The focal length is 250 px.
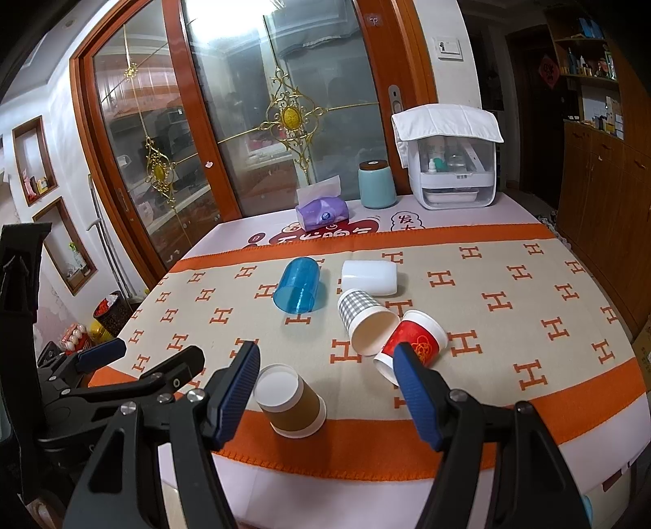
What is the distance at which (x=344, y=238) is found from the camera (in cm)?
61.2

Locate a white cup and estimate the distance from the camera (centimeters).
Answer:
(369, 278), 39.6 centimeters

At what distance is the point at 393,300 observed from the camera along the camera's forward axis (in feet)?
1.339

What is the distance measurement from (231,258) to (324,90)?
611mm

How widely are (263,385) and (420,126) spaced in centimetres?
62.9

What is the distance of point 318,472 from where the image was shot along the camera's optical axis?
0.706 feet

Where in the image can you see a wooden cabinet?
(602, 171)

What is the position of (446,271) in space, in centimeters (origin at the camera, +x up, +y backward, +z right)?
(1.7, -43.4, 22.9)

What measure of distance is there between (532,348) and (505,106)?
333.0 cm

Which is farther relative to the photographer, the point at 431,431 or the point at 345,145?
the point at 345,145

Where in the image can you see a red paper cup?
(413,344)

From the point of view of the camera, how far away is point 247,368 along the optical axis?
0.101 metres

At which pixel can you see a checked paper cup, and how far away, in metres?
(366, 322), 0.304 metres

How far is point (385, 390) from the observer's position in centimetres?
28.6

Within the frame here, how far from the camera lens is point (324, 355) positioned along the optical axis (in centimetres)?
35.2

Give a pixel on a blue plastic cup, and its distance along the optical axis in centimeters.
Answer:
(297, 286), 40.5 centimeters

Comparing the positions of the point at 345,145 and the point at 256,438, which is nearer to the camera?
the point at 256,438

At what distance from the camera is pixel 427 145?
1.786 ft

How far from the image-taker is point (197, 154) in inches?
33.18

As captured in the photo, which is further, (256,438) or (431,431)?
(256,438)

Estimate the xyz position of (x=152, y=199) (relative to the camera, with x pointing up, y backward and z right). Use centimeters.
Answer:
(48.6, -117.1, -104.3)

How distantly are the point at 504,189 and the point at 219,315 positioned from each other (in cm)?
336.7

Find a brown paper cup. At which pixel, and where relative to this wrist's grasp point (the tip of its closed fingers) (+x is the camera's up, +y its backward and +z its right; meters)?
(291, 401), offset (-0.081, -0.091, -0.035)
